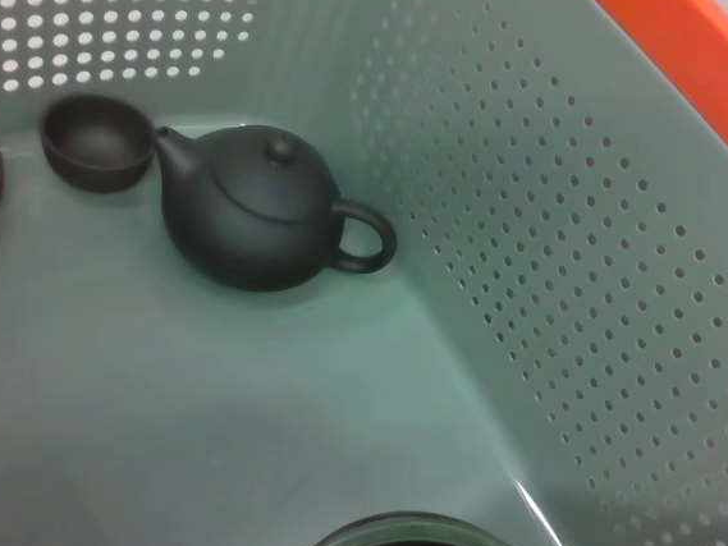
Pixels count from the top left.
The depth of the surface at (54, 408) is 29.5 centimetres.
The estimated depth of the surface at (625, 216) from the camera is 27.8 centimetres.
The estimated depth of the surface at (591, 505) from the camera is 32.9 centimetres.
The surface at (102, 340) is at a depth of 31.7 centimetres.
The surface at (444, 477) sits 33.5 centimetres from the camera.
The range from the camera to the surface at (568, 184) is 29.3 centimetres.
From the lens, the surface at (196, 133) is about 39.6 centimetres away.
